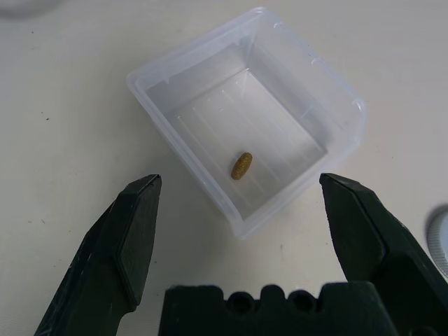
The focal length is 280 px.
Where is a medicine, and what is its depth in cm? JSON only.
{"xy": [242, 165], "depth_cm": 18.2}
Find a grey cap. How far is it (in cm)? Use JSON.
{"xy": [439, 234], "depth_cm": 16.8}
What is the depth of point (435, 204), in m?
0.18
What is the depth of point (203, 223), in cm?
17.4
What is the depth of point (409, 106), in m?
0.21
